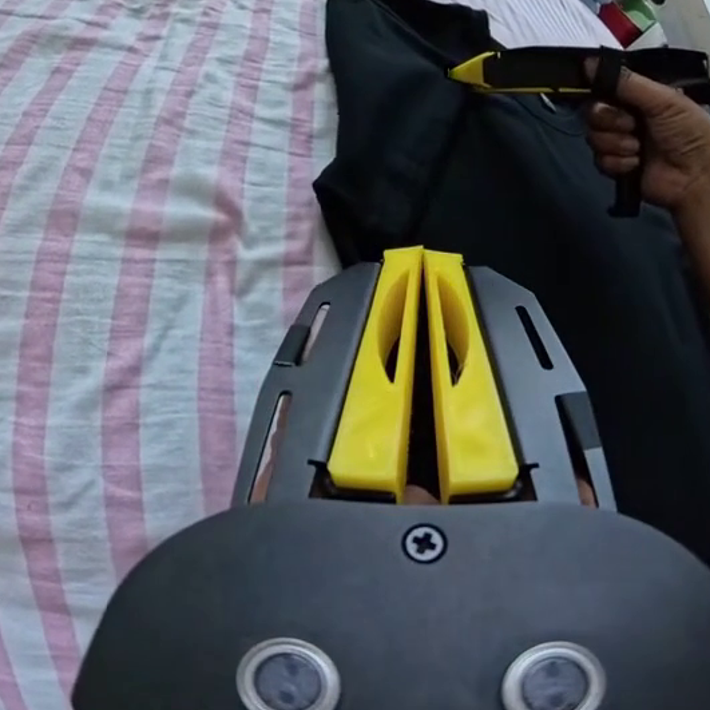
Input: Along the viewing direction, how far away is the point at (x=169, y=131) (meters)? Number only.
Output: 0.184
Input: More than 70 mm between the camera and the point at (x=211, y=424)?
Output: yes
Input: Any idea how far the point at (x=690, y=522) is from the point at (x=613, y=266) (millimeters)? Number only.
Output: 325
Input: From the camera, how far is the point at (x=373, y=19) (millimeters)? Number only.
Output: 261
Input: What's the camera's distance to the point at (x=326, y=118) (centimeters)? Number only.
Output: 23.5
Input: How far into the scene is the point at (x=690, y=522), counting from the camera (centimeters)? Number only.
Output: 31.2
